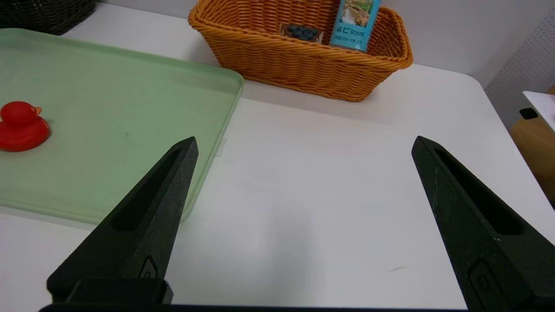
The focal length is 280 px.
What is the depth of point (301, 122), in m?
0.38
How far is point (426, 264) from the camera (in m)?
0.26
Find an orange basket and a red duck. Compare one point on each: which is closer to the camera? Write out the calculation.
Orange basket: pixel (336, 73), depth ≈ 37.1 cm
Red duck: pixel (24, 128), depth ≈ 27.9 cm
Comparison: 27.9 < 37.1
Closer to the camera: red duck
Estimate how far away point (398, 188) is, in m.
0.32
